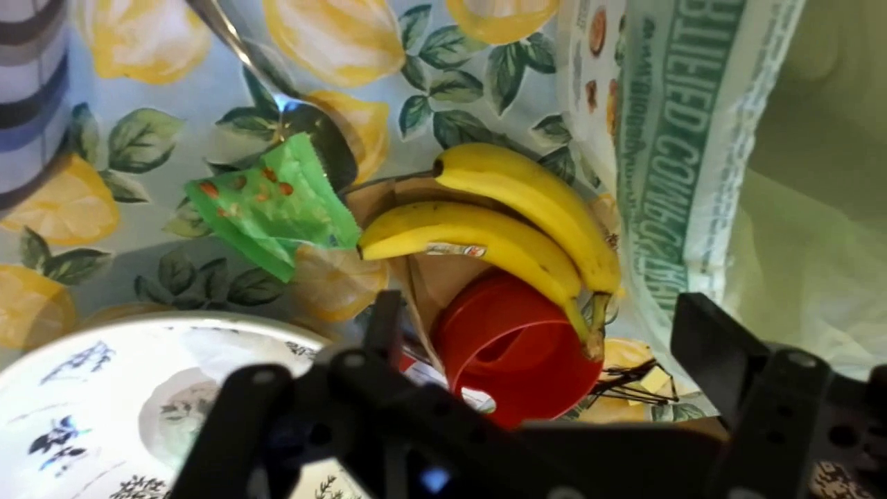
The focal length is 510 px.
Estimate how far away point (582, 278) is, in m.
0.36
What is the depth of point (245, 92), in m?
0.32
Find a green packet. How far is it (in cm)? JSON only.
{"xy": [276, 207], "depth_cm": 32.8}
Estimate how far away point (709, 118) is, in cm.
14.4
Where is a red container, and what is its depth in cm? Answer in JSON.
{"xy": [519, 346], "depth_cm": 44.6}
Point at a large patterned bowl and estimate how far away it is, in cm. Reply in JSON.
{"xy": [104, 409], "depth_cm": 41.0}
